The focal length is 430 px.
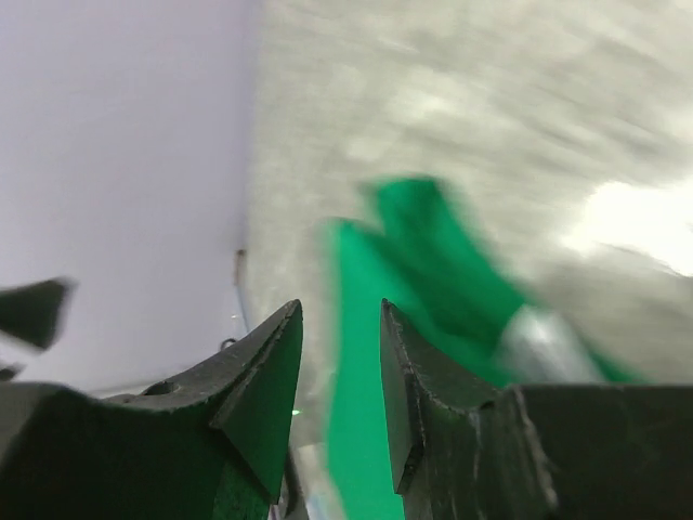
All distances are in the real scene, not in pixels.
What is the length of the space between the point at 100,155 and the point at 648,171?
59.5 cm

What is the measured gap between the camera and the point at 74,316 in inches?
26.92

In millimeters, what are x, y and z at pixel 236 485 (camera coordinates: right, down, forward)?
(-21, 40, 74)

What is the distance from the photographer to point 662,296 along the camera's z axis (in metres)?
0.099

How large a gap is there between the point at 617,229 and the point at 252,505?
0.354 feet

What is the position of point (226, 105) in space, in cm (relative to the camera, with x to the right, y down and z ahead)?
(-16.5, -19.5, 54.2)

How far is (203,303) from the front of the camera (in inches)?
29.84

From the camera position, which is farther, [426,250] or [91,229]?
[91,229]

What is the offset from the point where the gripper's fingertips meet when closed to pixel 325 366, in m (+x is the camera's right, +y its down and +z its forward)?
(-0.019, 0.069, 0.192)

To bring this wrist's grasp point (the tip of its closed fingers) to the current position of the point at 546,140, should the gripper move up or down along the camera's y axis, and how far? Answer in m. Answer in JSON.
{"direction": "up", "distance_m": 0.054}

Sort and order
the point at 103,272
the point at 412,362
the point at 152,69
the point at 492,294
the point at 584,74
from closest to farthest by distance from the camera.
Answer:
the point at 412,362 → the point at 584,74 → the point at 492,294 → the point at 152,69 → the point at 103,272

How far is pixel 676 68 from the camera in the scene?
0.306 feet

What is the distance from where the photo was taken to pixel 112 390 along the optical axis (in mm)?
812

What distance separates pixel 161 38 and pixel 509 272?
19.43 inches

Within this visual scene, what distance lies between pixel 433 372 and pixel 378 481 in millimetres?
183

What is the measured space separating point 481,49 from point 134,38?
0.459 metres

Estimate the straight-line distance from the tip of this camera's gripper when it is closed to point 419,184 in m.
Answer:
0.074

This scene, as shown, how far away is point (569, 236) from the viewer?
0.122 metres

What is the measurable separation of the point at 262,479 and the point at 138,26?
1.714 ft

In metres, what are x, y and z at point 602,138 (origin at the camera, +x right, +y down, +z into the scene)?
(0.065, -0.031, 0.111)

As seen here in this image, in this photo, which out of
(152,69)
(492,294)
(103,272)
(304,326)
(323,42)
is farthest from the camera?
(103,272)

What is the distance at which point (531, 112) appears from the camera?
132 mm

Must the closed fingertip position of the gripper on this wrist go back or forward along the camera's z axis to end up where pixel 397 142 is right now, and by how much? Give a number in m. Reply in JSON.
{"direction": "forward", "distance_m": 0.060}

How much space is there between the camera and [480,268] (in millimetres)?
158

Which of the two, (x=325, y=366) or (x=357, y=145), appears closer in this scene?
(x=357, y=145)

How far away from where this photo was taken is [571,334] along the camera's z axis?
0.124m

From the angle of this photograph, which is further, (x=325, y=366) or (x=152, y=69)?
(x=152, y=69)
